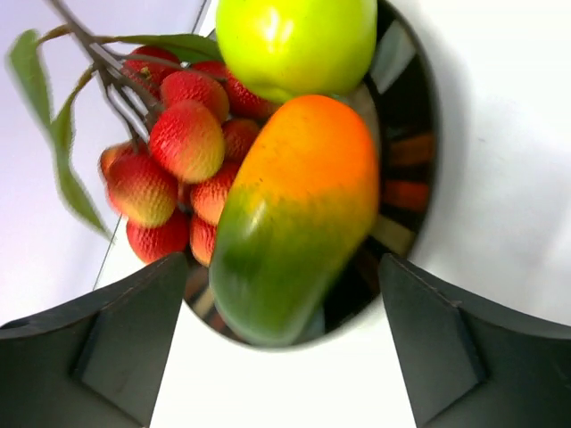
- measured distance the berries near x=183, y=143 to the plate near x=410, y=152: 10.7 centimetres.
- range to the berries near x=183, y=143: 16.9 centimetres.
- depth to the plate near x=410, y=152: 16.0 centimetres.
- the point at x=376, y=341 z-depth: 18.4 centimetres.
